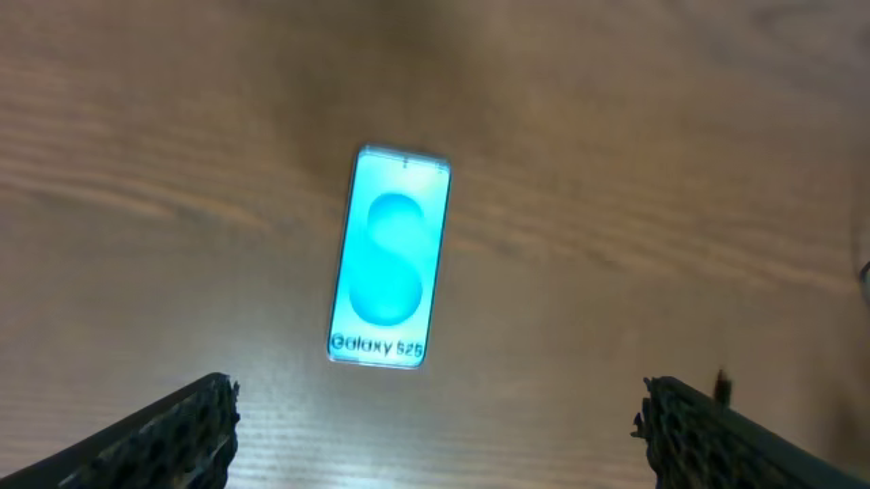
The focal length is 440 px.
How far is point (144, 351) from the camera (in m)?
0.277
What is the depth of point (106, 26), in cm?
27.3
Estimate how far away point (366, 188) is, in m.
0.306
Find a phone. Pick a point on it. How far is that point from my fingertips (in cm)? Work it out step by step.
Where the fingertips would meet: pixel (434, 401), depth ≈ 9.5 cm
Phone: pixel (400, 182), depth ≈ 31.1 cm
Ahead = object depth - fingertip depth = 31.1 - 9.5 = 21.6 cm
Right of the fingertips ≈ -2.6 cm
Down from the fingertips ≈ -7.8 cm
Distance = √(ahead² + right² + down²) = √(21.6² + (-2.6)² + (-7.8)²) = 23.1 cm
